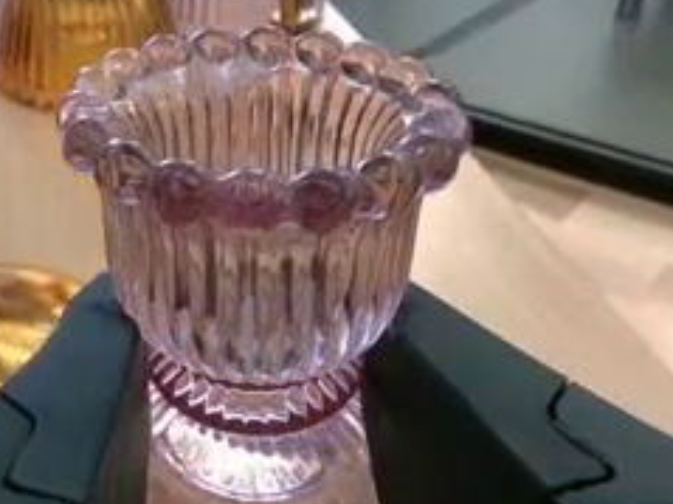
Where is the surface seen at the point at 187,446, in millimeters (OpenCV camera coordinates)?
(-15, 20, 94)

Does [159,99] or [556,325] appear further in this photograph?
[556,325]

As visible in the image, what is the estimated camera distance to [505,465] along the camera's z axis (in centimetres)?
7.1

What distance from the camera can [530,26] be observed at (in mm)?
3031

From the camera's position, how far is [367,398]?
98mm

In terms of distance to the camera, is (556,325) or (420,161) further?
(556,325)

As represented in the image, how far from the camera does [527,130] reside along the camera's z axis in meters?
0.56

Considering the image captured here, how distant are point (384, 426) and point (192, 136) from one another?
35mm

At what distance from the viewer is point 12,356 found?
0.554 ft

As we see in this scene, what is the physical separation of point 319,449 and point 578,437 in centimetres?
3.0

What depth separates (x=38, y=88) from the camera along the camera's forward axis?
0.28 m

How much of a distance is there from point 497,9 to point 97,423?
324.3 cm

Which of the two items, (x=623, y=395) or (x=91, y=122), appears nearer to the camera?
(x=91, y=122)

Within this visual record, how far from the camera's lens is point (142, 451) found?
0.286ft

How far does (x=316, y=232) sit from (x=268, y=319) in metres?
0.01

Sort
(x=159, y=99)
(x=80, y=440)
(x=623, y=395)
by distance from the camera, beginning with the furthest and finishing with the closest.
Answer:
1. (x=623, y=395)
2. (x=159, y=99)
3. (x=80, y=440)

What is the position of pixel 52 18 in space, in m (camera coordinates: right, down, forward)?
(-0.091, -0.075, 0.280)

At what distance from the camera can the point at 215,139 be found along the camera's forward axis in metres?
0.10

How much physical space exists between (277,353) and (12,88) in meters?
0.23

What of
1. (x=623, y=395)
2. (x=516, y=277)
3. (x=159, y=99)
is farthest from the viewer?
(x=516, y=277)

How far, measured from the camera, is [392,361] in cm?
9.1

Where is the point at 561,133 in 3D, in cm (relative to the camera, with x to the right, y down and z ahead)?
(12.9, -7.0, 56.0)

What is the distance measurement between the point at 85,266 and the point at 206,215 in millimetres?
152
